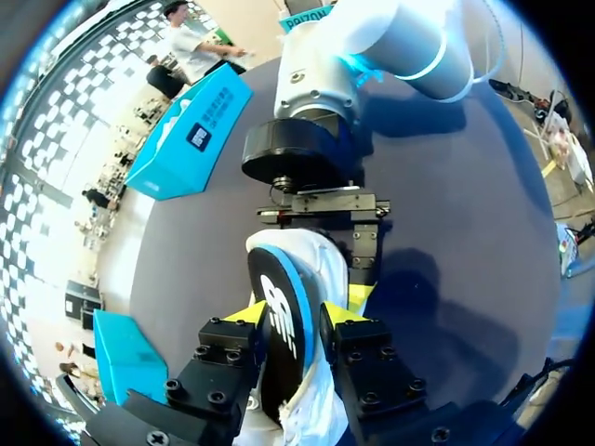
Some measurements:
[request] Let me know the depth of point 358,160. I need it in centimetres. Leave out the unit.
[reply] 24.9
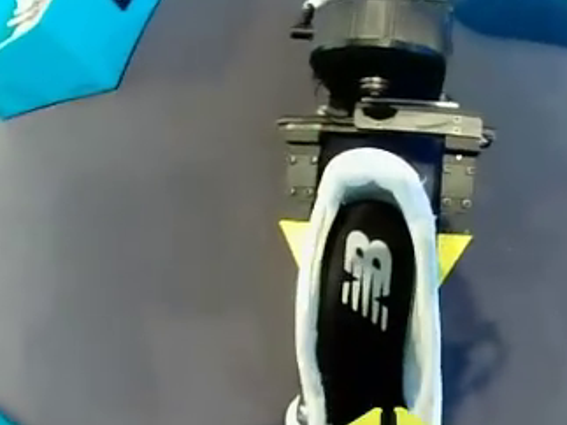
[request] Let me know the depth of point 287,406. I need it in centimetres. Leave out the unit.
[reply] 25.4
